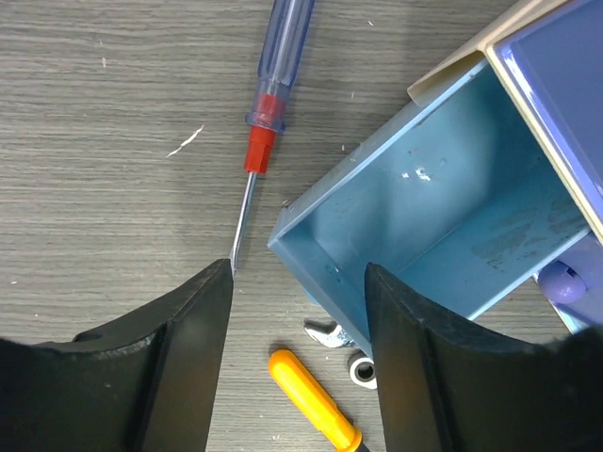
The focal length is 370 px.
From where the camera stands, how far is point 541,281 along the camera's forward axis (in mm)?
176

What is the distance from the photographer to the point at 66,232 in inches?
7.96

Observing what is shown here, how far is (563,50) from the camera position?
0.09 meters

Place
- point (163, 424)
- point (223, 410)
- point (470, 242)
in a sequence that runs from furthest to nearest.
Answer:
point (223, 410)
point (470, 242)
point (163, 424)

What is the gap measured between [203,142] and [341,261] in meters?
0.10

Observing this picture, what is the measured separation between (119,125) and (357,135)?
0.12 meters

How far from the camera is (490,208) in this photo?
191mm

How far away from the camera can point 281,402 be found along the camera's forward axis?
0.23 meters

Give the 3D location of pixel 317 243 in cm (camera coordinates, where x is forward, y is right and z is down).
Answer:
(19.8, 0.8, 0.8)

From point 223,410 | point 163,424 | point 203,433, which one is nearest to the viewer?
point 163,424

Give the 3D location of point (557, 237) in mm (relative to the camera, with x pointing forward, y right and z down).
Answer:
(136, 95, 4)

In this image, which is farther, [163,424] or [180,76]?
[180,76]

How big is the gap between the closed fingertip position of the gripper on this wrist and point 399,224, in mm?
78

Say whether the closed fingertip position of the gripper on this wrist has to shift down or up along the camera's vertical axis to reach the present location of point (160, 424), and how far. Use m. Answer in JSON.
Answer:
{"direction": "down", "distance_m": 0.024}

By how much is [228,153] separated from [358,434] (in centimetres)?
17.8

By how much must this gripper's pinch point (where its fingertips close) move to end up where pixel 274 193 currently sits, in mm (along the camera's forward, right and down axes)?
(51, -12, -35)

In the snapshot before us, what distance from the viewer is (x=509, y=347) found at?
0.212ft

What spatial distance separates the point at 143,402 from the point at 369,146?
0.12 metres

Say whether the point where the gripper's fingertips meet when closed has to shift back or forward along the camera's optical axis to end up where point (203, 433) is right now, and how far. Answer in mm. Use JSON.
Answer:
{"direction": "back", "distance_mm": 41}

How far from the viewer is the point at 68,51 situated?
0.18 meters

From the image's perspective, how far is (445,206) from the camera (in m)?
0.20

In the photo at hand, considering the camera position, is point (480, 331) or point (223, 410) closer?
point (480, 331)

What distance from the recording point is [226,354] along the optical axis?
21.8cm

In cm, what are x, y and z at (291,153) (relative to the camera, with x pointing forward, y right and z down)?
(19.7, -0.5, -4.0)

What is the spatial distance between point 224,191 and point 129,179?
0.05m

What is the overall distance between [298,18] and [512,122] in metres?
0.12

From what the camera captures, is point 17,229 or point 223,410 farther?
point 223,410
